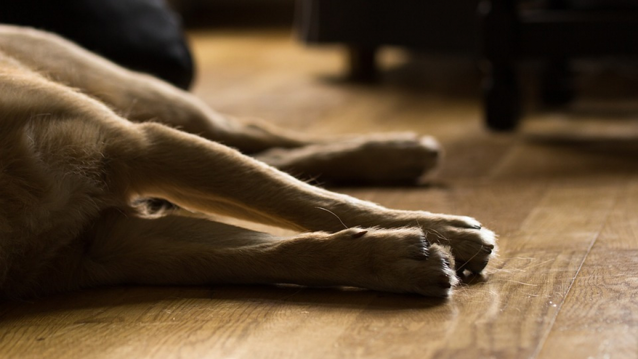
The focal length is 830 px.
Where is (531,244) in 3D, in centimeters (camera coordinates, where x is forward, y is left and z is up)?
(169, -43, -13)

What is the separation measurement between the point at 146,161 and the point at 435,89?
272 centimetres

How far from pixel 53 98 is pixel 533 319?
3.08ft

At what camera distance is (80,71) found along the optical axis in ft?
6.59

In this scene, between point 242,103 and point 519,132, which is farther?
point 242,103

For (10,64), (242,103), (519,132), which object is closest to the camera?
(10,64)

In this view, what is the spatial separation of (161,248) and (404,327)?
52 centimetres

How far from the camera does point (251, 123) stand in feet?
7.69

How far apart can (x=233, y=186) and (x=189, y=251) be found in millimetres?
146

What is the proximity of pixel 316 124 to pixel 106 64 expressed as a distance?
1.26 metres

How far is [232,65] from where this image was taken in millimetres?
5246

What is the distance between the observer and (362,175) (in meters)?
2.30

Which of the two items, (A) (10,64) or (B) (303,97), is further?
(B) (303,97)

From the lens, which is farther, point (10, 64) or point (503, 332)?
point (10, 64)

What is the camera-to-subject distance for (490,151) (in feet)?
8.82

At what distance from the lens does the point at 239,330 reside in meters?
1.30

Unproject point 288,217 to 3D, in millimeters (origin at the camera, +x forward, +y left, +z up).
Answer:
(1536, 57, -71)

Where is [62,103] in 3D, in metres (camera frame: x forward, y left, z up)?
(1.54, 0.48, 0.14)

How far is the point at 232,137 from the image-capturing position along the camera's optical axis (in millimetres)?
2250

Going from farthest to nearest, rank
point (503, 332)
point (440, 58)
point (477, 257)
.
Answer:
point (440, 58) > point (477, 257) > point (503, 332)

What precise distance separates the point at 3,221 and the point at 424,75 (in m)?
3.42

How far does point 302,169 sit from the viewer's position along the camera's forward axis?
224cm

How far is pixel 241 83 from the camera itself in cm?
445
